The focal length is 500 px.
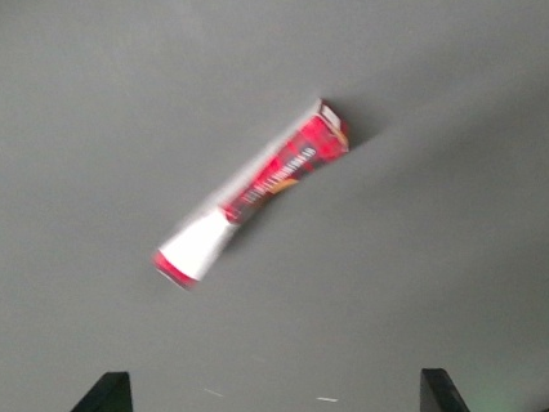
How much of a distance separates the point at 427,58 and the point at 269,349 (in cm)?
38.7

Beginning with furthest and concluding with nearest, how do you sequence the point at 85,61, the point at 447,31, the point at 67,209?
1. the point at 67,209
2. the point at 85,61
3. the point at 447,31

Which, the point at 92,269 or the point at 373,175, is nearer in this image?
the point at 373,175

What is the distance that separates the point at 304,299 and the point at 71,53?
1.195ft

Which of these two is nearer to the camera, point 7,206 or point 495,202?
point 495,202

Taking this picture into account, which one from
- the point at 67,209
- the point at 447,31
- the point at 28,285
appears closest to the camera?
the point at 447,31

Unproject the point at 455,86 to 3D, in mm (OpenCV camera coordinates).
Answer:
(182, -120, 492)

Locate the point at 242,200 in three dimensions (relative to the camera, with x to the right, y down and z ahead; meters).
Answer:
(-0.027, -0.005, 0.436)

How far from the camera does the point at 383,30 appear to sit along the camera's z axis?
1.574ft

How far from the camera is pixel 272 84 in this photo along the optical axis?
50.8 cm

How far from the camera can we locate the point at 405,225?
55.0 cm

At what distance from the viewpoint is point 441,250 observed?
557 mm

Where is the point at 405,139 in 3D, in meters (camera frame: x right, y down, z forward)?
(0.137, -0.069, 0.516)

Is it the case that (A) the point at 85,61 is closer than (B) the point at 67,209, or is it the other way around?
(A) the point at 85,61

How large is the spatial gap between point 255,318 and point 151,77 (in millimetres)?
300

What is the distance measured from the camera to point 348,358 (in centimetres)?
62.0

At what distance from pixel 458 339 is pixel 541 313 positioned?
0.104 meters

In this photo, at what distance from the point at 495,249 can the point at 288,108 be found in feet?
0.924

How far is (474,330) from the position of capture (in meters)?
0.590

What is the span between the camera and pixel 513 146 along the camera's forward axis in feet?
1.664

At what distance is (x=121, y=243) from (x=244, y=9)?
293 millimetres

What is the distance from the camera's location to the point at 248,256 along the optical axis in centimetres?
58.0

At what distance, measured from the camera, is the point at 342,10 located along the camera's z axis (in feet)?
1.566
